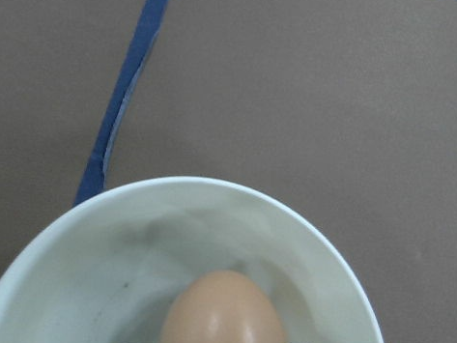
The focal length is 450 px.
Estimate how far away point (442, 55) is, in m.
0.22
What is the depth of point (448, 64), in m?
0.22
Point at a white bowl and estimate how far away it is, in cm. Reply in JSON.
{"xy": [90, 289], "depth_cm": 16.8}
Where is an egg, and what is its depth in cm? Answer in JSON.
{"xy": [223, 317], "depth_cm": 14.9}
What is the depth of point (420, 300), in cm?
18.9
